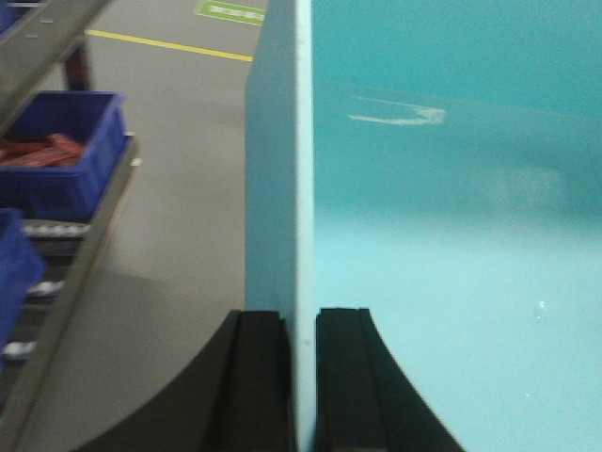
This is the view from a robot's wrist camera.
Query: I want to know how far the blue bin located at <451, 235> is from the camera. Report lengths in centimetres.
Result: 24.0 centimetres.
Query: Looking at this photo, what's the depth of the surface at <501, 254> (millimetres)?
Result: 239 millimetres.
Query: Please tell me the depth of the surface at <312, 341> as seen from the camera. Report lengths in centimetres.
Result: 10.2 centimetres.
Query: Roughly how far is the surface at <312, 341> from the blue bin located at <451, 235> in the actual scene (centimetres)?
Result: 16.0 centimetres.
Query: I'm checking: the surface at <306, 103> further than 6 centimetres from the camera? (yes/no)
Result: Yes.
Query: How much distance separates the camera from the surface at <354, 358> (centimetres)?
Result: 9.3 centimetres.
